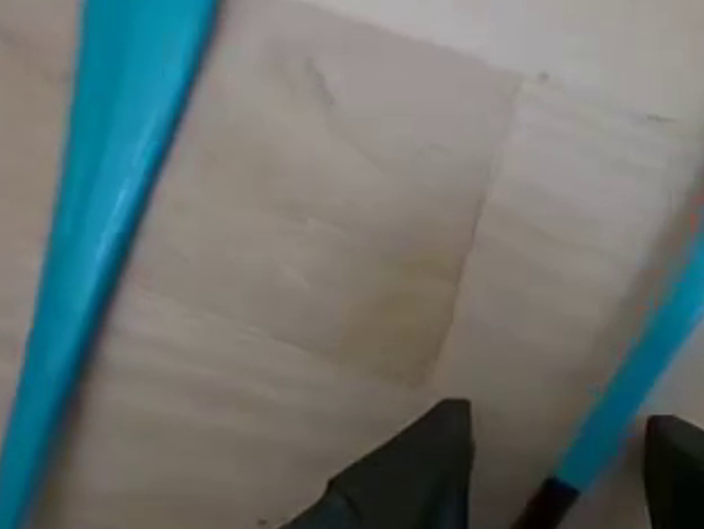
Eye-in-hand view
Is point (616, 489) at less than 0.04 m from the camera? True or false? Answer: false
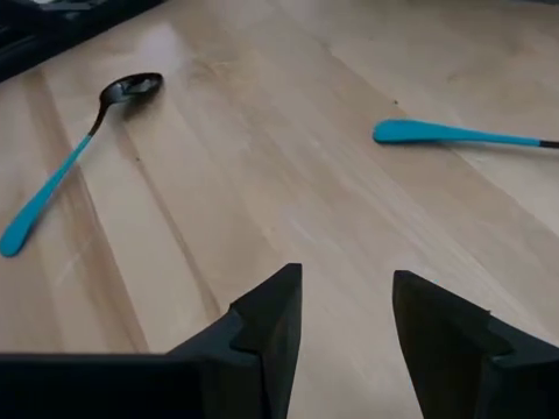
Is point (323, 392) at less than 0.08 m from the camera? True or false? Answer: false
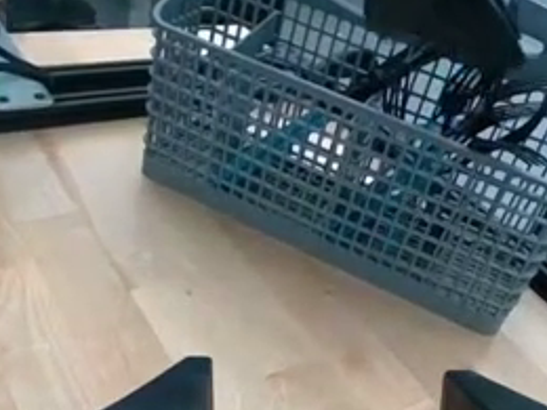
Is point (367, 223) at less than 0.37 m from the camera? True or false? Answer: false
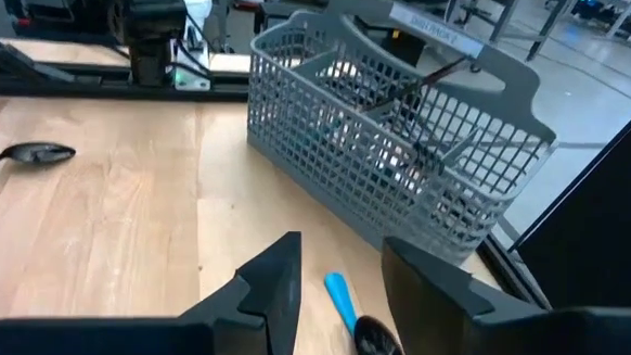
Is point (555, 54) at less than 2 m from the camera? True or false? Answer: false
